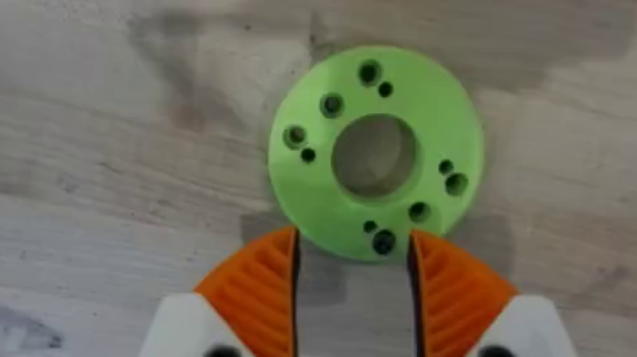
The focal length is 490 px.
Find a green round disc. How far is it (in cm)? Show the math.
Position in the image: (370, 81)
Opposite edges: (279, 201), (471, 102)
Apparent size = sqrt((471 - 279)**2 + (201 - 102)**2) = 216 px
Physical size ~ 8.8 cm
Depth = focal length * physical size / apparent size = 490 * 8.8 / 216 = 20.0 cm
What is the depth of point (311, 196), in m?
0.21
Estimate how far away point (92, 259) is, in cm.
22.7
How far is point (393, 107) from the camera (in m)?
0.20
